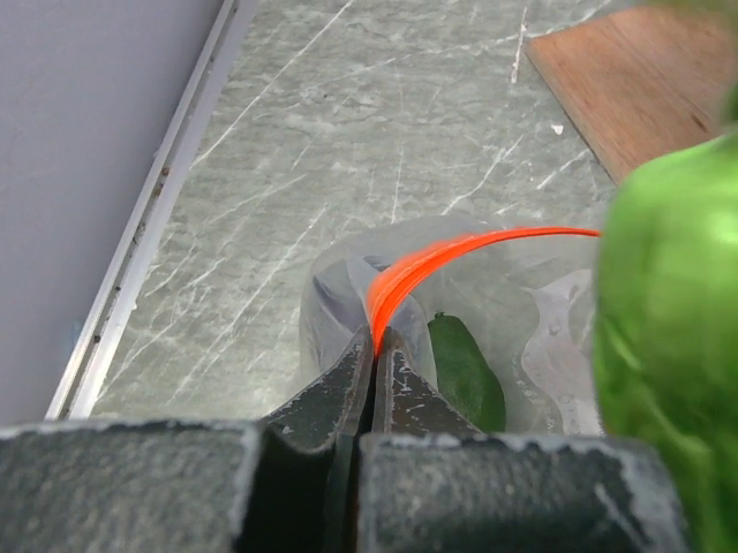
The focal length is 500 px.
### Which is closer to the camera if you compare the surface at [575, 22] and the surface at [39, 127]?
The surface at [39, 127].

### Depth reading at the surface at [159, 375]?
38.8 cm.

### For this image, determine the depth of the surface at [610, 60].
45.7 cm.

